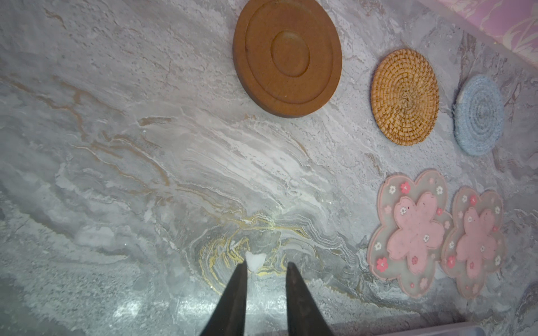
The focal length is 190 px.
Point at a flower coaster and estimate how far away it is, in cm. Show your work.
Pixel: (406, 243)
Endpoints: (401, 288), (422, 173)
Span in the image = √((422 − 401)² + (288 − 173)²) = 117 px
Actual span ≈ 14.0 cm
Distance = focal length × actual span / span in the image = 190 × 14.0 / 117 = 22.7 cm
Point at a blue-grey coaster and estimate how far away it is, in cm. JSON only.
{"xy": [479, 113], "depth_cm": 26.7}
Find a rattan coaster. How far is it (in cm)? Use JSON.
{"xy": [404, 84], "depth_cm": 22.7}
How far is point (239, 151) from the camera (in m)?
0.175
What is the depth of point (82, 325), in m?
0.143
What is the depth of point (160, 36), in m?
0.154
